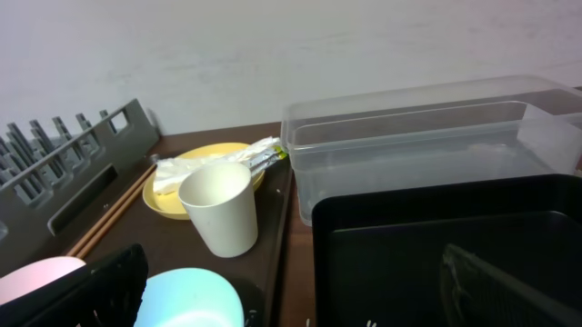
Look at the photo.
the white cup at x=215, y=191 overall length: 9.9 centimeters
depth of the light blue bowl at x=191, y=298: 25.3 centimeters
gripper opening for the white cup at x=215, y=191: 6.3 centimeters
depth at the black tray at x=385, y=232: 31.7 centimeters
